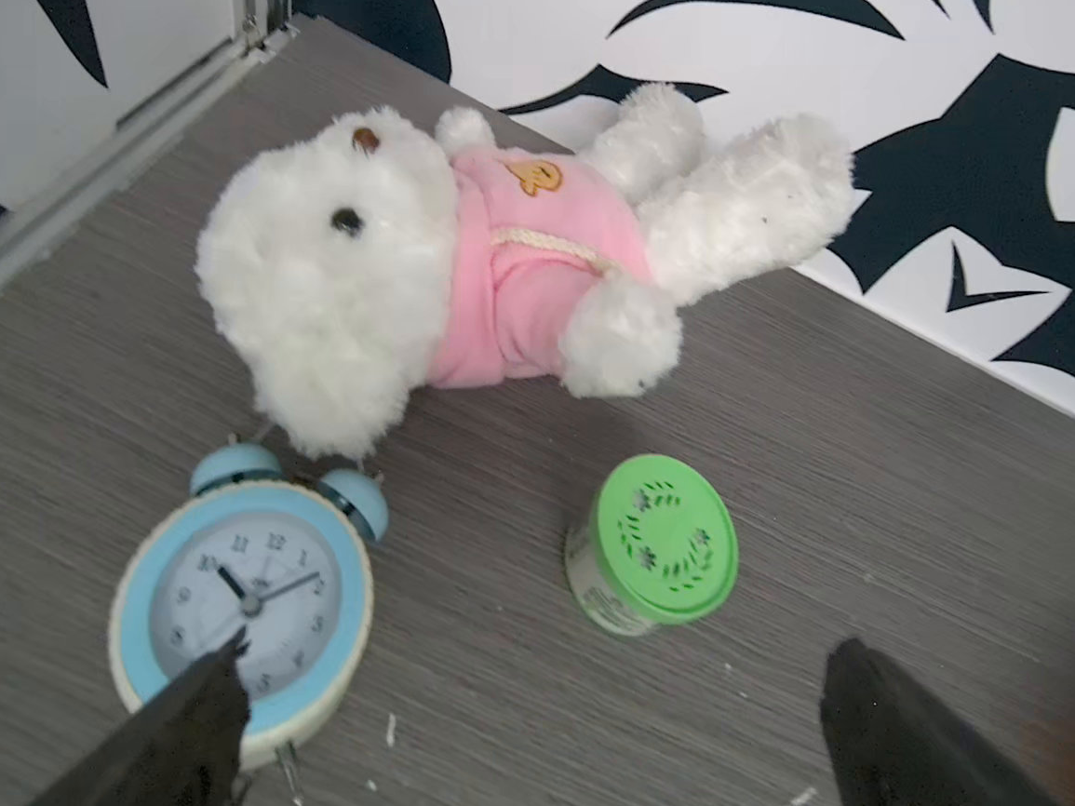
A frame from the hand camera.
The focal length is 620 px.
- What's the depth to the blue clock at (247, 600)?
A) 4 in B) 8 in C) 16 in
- B)
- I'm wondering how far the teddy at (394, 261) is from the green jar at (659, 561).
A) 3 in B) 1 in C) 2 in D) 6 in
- D)
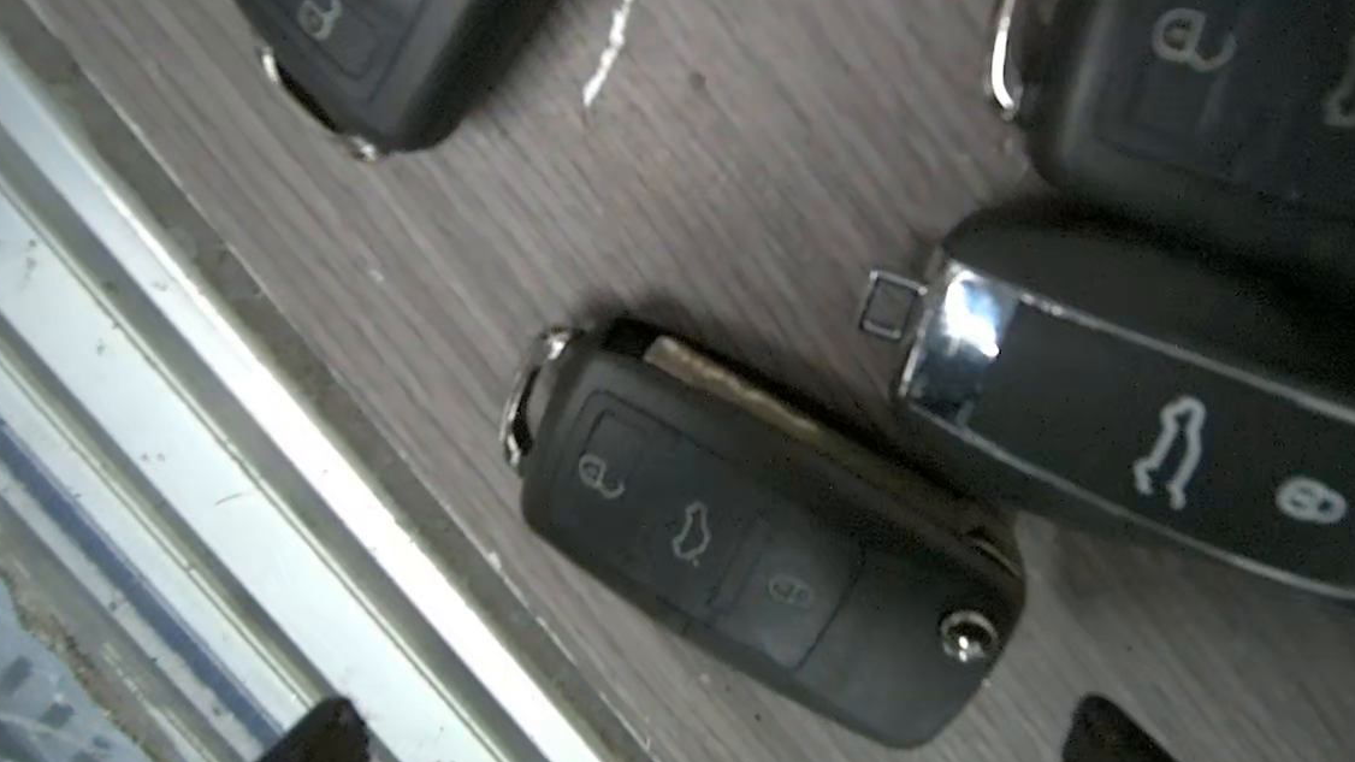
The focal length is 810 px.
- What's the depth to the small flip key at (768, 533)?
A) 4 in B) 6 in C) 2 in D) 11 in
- A)
